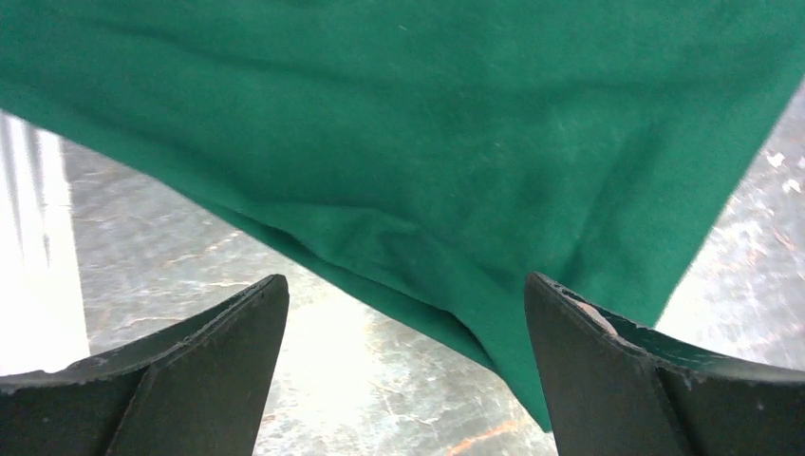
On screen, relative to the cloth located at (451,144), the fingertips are lower.
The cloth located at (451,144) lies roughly 11.2 centimetres from the fingertips.
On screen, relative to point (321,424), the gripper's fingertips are higher.
